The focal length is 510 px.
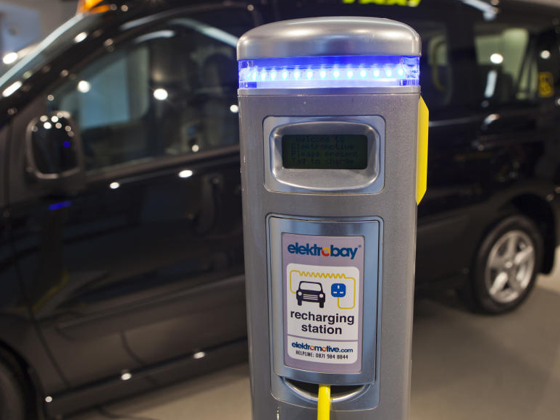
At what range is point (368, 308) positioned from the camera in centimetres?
85

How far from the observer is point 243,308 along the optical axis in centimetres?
193

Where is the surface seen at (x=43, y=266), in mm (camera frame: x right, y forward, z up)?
(-732, 1546, -174)

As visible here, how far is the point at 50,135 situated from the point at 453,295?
246 centimetres

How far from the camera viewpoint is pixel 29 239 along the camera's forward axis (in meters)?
1.52

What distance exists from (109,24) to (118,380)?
3.98ft

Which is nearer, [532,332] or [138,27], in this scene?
[138,27]

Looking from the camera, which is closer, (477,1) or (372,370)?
(372,370)

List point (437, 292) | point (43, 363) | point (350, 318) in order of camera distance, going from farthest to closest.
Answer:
point (437, 292) > point (43, 363) > point (350, 318)

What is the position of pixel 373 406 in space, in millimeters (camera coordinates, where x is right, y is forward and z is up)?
(163, 909, -345)

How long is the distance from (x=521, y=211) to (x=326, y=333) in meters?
2.22

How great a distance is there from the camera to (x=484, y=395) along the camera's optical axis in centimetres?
214

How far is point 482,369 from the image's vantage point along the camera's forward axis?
2323 millimetres

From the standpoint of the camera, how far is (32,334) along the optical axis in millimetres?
1568

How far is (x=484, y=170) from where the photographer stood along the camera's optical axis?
239 centimetres

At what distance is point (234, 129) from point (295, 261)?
113 cm

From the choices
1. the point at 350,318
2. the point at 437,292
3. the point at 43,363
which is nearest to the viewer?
the point at 350,318

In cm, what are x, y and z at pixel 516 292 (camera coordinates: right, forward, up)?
(128, 283, -45)

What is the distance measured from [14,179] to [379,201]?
120cm

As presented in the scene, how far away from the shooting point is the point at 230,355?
1971mm

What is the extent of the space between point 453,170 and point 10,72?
180 centimetres

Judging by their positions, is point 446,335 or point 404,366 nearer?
point 404,366

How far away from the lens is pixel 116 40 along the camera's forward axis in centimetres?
167
